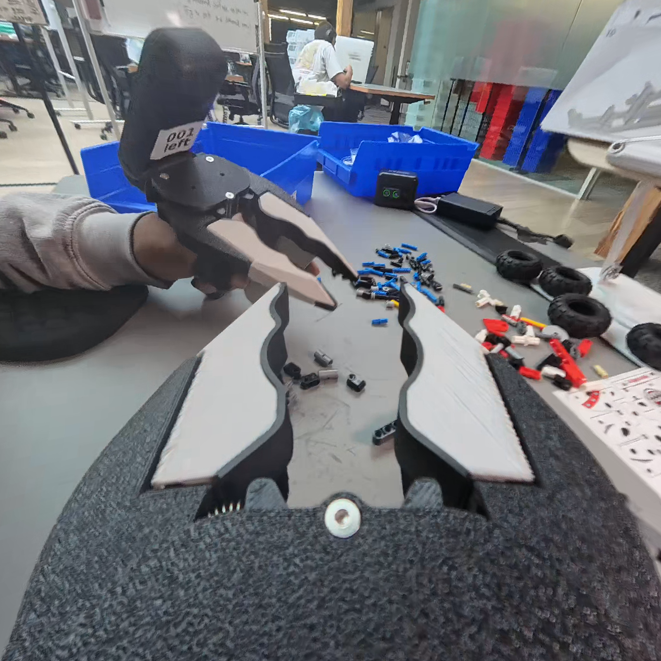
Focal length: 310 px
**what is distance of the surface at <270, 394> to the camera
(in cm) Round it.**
8

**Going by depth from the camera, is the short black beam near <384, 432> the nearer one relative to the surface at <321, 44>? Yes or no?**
Yes.

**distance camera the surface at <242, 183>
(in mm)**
243

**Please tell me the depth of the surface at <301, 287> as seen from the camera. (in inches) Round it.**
9

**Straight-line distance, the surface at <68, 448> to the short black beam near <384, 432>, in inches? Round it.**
8

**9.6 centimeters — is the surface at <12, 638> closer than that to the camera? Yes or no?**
No.

